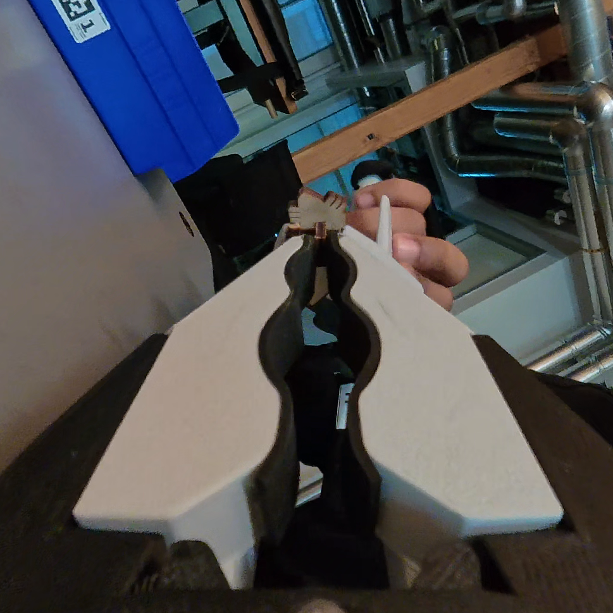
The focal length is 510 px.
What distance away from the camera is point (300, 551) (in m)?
0.27

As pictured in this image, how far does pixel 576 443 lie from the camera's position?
73mm

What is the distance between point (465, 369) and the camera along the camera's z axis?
0.09 m

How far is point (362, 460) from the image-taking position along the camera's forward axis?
0.239 ft

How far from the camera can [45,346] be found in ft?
0.59

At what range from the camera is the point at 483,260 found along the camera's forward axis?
390.5 cm

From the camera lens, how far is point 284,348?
9.9 cm

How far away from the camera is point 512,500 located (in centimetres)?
6.7
